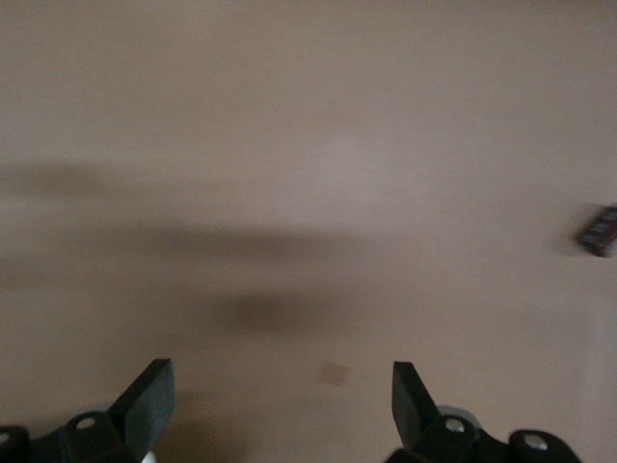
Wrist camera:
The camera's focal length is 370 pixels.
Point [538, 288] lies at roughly 396 millimeters from the camera.
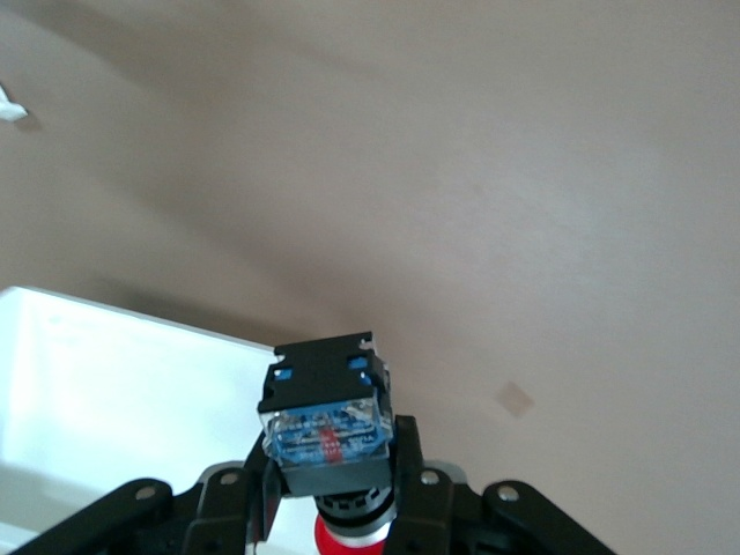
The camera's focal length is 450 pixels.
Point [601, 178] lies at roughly 388 millimeters from the camera.
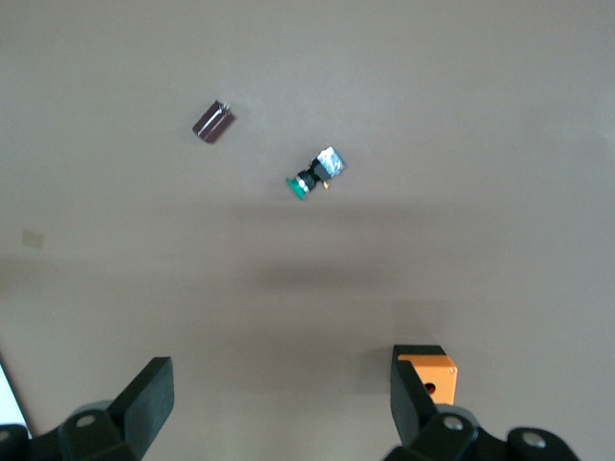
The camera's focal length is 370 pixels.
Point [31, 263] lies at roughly 544 millimeters from the camera.
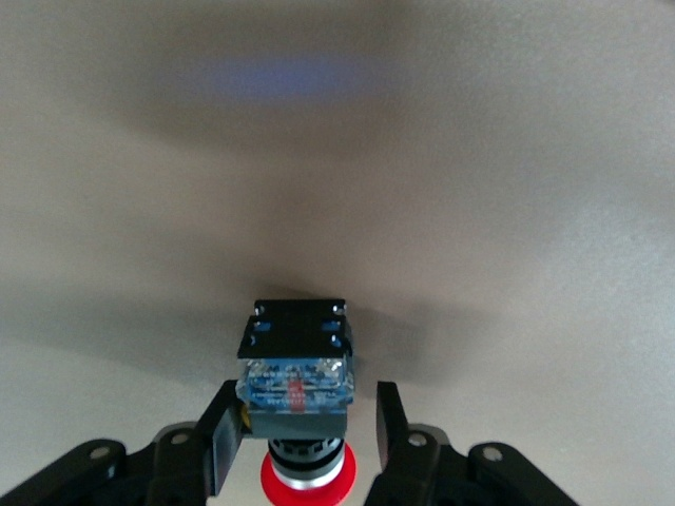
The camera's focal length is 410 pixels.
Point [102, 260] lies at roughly 135 millimeters from the camera.
